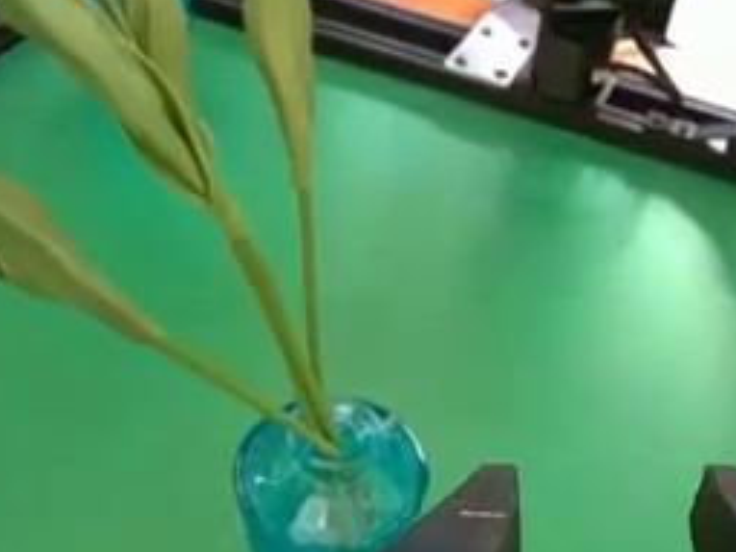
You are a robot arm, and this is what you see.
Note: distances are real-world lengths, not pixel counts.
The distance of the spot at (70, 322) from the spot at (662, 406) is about 0.31 m.
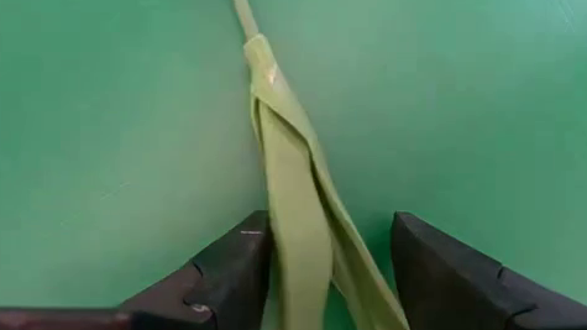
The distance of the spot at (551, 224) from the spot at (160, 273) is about 0.11 m.
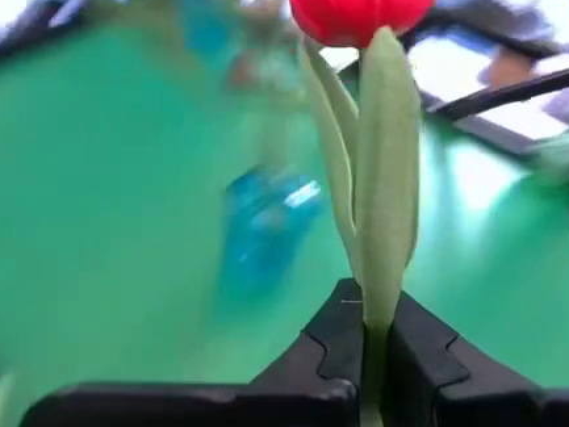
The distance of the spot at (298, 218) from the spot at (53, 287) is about 0.19 m.
